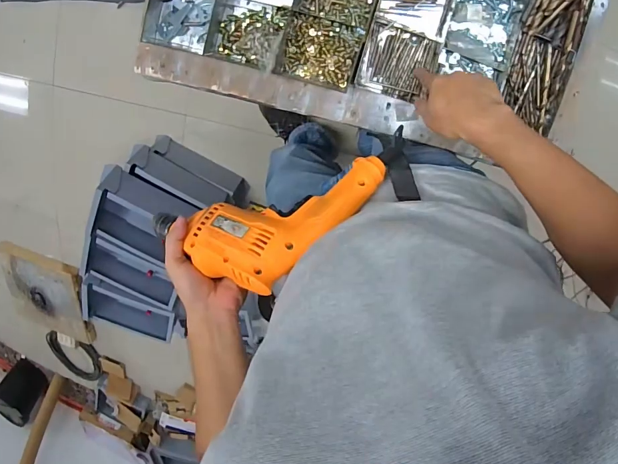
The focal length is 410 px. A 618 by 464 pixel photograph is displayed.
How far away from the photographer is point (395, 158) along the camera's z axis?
477mm

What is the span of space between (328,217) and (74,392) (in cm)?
248.3

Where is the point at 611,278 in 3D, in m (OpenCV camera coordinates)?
(0.272, 0.054, 0.301)

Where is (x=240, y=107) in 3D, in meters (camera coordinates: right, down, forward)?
(-0.218, -0.374, 1.216)

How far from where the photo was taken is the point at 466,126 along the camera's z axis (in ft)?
1.280

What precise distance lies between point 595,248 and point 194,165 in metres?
1.158

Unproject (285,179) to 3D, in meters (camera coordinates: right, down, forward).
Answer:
(-0.043, -0.092, 0.733)

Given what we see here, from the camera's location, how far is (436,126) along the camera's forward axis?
0.436 meters

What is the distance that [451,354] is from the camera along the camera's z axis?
0.672 feet

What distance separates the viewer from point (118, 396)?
1.943 metres

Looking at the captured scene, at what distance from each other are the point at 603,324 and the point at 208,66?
57.5 cm

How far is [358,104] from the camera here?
57.1 cm

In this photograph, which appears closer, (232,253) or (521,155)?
(521,155)

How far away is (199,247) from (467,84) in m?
0.355

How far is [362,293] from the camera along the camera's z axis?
293 millimetres

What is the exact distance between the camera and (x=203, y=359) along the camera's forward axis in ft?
1.437

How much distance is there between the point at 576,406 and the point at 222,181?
1217mm

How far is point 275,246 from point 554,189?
276mm

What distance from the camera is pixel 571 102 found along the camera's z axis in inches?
113.96
